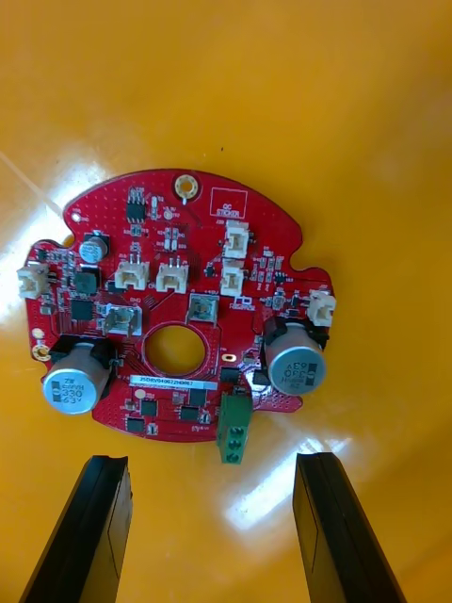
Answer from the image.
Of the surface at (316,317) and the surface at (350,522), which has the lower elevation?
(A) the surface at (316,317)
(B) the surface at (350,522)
A
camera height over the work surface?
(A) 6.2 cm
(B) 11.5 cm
B
